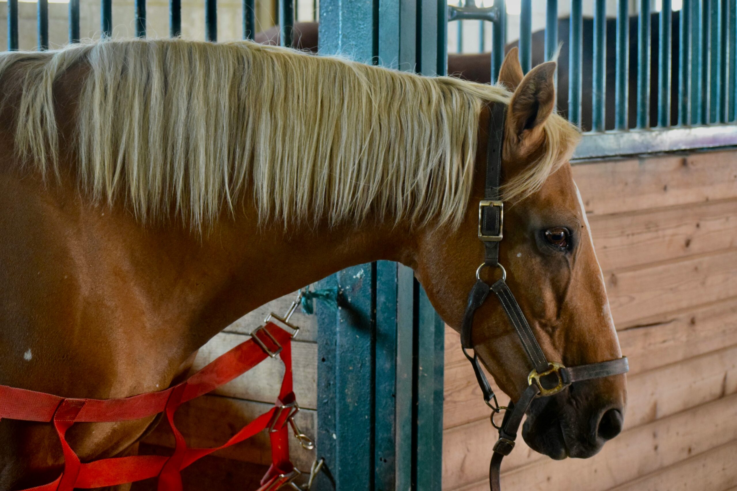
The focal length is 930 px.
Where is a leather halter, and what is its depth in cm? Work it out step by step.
Position in the image: (514, 315)
Endpoints: (493, 106), (499, 489)
Size in pixels = sqrt((499 - 493)^2 + (489 - 106)^2) = 383 px
Physical size ≈ 63.0 cm
Depth = focal length * physical size / size in pixels = 930 * 63.0 / 383 = 153.0 cm
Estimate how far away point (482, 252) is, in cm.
150.2
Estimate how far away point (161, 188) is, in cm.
141.9
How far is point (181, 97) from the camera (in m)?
1.43
